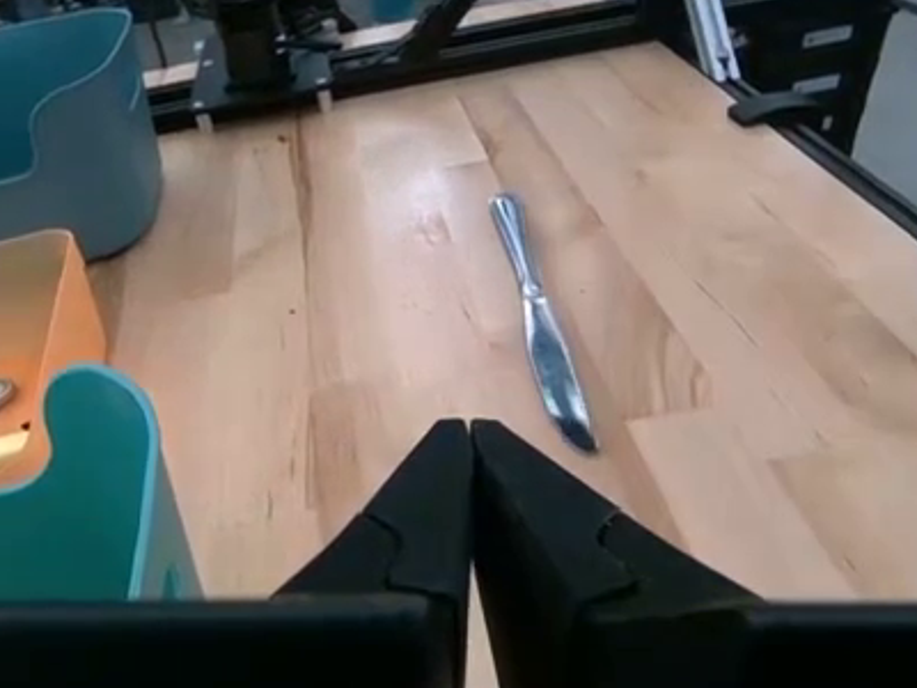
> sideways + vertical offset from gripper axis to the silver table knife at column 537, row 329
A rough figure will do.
right by 6 centimetres / down by 8 centimetres
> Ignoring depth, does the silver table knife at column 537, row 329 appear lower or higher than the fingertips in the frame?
higher
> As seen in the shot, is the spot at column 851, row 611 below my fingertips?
yes
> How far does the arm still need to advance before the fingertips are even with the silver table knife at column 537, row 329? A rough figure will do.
about 27 centimetres
